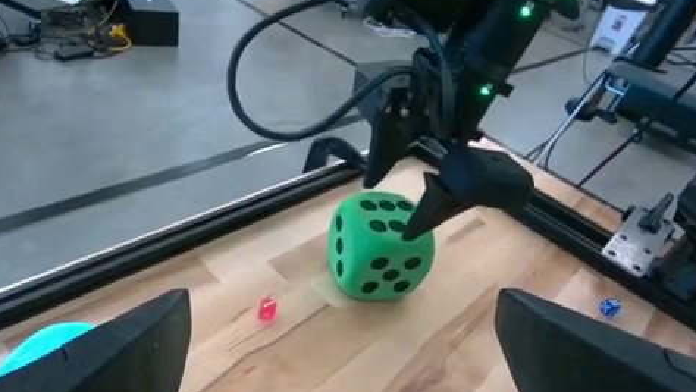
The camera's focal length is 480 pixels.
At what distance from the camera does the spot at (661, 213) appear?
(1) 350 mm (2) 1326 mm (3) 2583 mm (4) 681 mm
(4) 681 mm
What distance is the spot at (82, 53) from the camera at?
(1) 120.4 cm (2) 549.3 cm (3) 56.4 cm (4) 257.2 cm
(4) 257.2 cm
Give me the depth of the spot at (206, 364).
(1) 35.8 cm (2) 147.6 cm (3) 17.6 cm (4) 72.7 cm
(1) 35.8 cm
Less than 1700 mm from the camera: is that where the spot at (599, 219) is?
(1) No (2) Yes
(2) Yes
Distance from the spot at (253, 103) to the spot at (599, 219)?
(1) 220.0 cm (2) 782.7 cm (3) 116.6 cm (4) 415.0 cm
(1) 220.0 cm
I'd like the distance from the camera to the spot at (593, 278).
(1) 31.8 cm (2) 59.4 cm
(2) 59.4 cm
